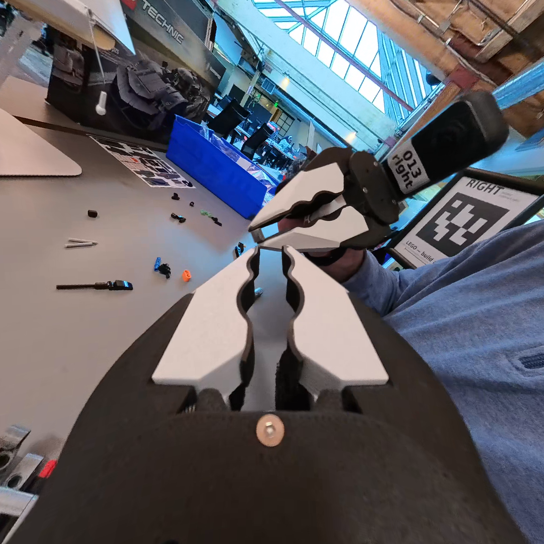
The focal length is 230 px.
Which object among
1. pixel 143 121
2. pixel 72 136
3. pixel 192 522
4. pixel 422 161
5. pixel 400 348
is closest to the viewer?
pixel 192 522

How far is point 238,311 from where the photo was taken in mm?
85

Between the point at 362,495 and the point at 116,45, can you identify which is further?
the point at 116,45

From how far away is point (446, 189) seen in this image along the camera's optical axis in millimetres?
673

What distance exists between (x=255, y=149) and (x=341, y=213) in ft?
12.188

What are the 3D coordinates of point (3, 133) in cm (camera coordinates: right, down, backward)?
(-34.5, -17.9, -29.3)

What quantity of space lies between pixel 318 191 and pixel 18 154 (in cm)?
37.2

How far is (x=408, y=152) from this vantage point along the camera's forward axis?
0.638 ft

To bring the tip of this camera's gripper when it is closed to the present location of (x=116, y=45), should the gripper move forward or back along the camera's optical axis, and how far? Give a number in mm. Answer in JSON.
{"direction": "forward", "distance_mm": 252}

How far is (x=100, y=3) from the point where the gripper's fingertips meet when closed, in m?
0.409

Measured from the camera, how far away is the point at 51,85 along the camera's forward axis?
0.415 m

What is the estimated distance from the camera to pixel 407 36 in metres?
3.128

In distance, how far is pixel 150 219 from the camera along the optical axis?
1.159ft

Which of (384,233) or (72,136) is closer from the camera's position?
(384,233)

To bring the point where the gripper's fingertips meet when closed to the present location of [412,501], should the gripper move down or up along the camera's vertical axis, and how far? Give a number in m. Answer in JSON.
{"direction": "down", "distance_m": 0.056}

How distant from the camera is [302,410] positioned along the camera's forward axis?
0.236 metres

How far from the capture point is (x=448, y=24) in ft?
9.496

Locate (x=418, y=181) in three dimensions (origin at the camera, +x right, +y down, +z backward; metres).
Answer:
(0.128, -0.079, -0.199)

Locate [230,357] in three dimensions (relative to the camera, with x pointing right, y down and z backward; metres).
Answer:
(-0.013, 0.026, -0.069)

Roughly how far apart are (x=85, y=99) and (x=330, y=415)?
622mm

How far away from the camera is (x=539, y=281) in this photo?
0.722 feet

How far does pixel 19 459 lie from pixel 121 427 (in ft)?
0.448

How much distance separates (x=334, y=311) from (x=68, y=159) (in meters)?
0.445

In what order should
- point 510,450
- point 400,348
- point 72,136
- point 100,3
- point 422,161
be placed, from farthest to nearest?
point 72,136
point 100,3
point 422,161
point 510,450
point 400,348

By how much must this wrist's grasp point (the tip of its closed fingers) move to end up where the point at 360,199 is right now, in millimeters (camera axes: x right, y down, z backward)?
(78, -48, -49)

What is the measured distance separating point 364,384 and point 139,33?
65.1 cm

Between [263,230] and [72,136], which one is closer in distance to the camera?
[72,136]
